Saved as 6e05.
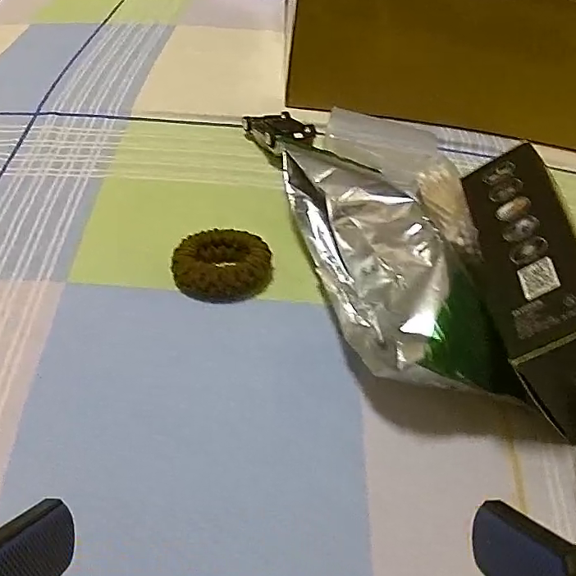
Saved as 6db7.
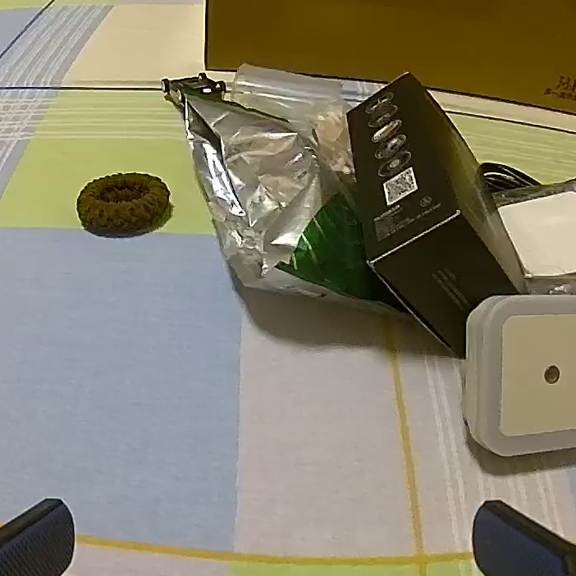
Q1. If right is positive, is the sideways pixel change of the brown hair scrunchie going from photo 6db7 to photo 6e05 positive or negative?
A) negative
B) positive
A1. B

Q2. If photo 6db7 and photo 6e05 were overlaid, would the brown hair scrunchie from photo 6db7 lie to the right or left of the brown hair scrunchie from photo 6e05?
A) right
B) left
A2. B

